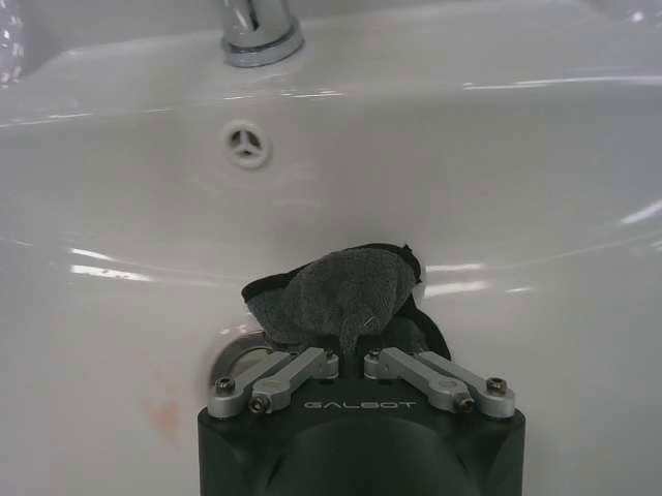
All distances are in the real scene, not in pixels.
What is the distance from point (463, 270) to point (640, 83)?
0.120m

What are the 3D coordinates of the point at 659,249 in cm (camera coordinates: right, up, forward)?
(17.5, 0.1, 20.9)

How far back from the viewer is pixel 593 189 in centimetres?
20.2

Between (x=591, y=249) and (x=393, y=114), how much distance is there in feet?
0.430

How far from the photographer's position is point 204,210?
0.854 feet

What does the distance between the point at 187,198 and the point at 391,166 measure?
0.427ft

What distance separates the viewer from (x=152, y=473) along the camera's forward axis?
21.9cm

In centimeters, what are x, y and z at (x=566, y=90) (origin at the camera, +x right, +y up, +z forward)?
(11.1, 7.4, 18.3)

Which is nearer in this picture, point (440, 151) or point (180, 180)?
point (440, 151)

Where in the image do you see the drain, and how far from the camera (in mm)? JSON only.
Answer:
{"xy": [240, 358], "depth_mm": 249}

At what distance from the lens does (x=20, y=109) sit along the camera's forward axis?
0.860ft

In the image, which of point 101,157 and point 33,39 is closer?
point 101,157

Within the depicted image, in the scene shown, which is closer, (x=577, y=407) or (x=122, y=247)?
(x=577, y=407)

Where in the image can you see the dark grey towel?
(341, 300)

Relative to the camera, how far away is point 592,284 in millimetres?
219

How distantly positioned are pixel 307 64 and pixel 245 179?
0.075m

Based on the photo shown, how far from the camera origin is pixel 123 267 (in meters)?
0.280

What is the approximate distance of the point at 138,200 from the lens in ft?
0.874

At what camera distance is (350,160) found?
0.725 ft
